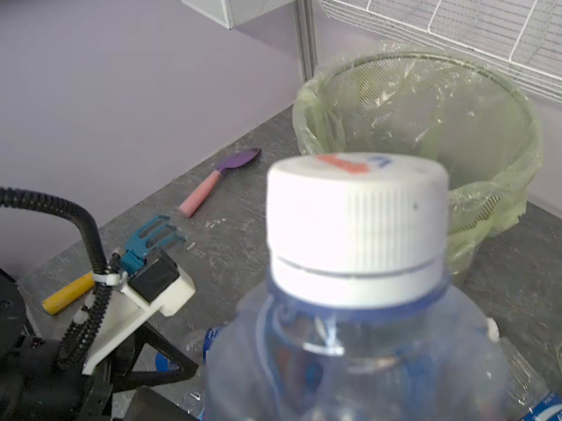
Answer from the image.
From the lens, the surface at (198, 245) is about 70 cm away.
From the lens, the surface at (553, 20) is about 45 cm away.
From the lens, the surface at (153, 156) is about 80 cm away.
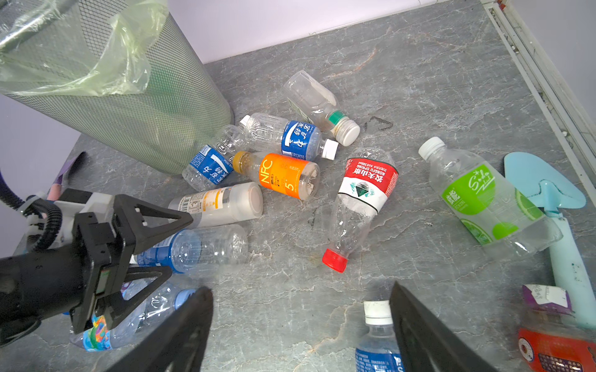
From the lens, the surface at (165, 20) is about 27 cm away.
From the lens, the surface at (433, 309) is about 25 cm away.
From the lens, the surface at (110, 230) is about 21 cm away.
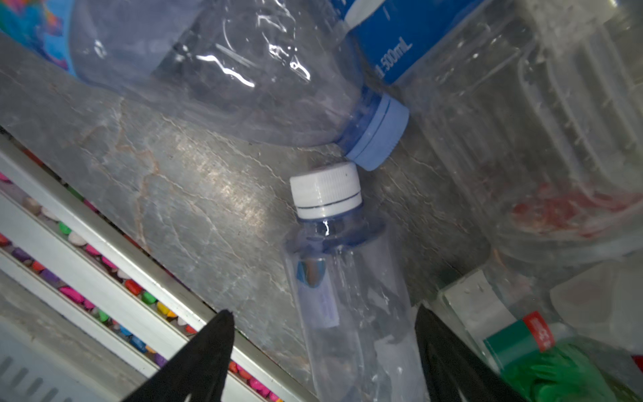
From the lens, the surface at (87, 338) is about 15 cm away.
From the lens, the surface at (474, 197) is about 14 cm away.
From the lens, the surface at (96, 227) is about 14 cm away.
